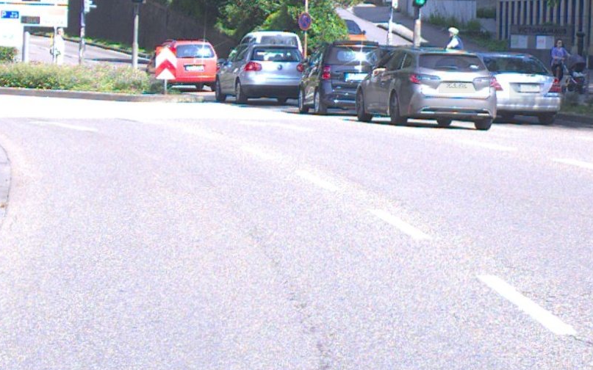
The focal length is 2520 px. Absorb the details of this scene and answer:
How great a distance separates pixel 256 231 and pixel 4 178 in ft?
21.8

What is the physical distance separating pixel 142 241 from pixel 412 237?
6.77 ft

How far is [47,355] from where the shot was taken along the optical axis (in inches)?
465

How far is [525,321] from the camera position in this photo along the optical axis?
44.3ft

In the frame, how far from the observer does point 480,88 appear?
43.5 m

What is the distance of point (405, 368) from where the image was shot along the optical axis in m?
11.5

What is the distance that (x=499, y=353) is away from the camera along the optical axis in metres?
12.1

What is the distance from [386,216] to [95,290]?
6465 mm

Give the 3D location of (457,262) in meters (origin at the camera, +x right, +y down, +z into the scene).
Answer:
(1.06, 0.51, 16.68)

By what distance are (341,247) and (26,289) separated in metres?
3.67

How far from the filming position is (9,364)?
11.4m

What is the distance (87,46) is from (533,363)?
6740 centimetres

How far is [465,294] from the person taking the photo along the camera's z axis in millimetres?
14636

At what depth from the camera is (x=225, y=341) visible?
40.6 feet

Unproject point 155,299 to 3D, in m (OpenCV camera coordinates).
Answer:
(-0.80, 0.64, 14.30)

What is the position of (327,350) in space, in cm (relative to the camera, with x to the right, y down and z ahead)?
(15, 79, 1212)

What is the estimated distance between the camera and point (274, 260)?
55.3 ft
